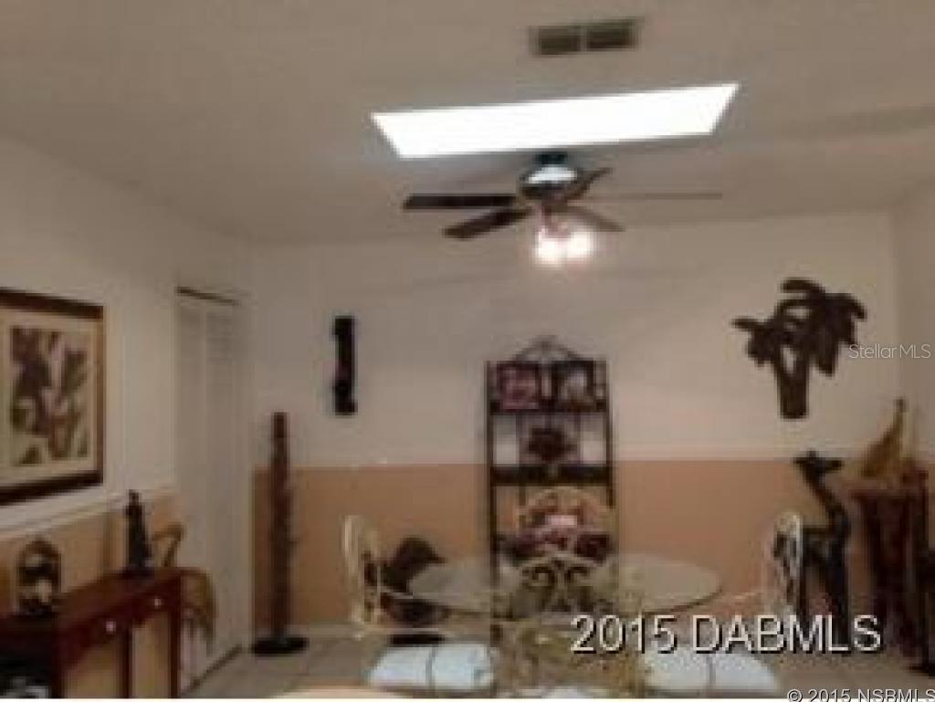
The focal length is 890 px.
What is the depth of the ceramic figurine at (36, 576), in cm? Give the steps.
Endpoints: (38, 537), (38, 615)
True span: about 26.9 cm
Span in the image = 615 - 537 = 78 px
Distance from the camera = focal length * true span / span in the image = 890 * 26.9 / 78 = 306.9 cm
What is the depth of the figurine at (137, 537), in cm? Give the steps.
Endpoints: (137, 490), (137, 575)
True span: about 35.5 cm
Span in the image = 575 - 490 = 85 px
Distance from the camera = focal length * true span / span in the image = 890 * 35.5 / 85 = 371.7 cm
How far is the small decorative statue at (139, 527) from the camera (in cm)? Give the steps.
Endpoints: (138, 491), (137, 575)
True span: about 35.0 cm
Span in the image = sqrt((138 - 137)^2 + (575 - 491)^2) = 84 px
Distance from the camera = focal length * true span / span in the image = 890 * 35.0 / 84 = 370.8 cm
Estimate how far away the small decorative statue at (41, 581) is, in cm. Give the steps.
Endpoints: (38, 537), (38, 615)
True span: about 27.0 cm
Span in the image = 615 - 537 = 78 px
Distance from the camera = focal length * true span / span in the image = 890 * 27.0 / 78 = 308.1 cm
